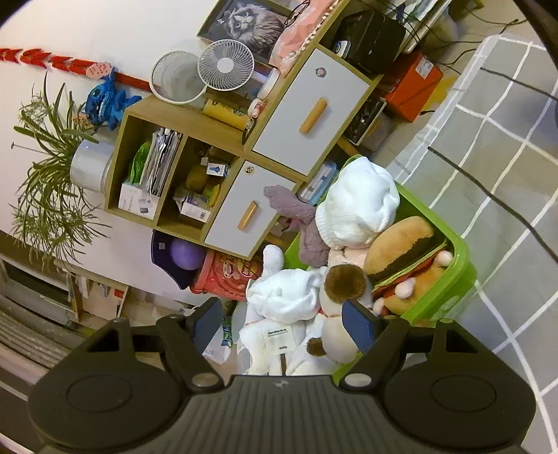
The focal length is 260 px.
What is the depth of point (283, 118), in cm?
69.0
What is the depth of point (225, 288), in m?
1.156
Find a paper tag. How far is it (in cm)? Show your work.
Position in the image: (279, 341)
Edges: (265, 344), (294, 337)
Apparent span = √((294 − 265)² + (344 − 337)²) = 30 px
Real span ≈ 3.3 cm
Depth = focal length × real span / apparent span = 260 × 3.3 / 30 = 28.6 cm
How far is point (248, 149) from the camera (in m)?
0.741
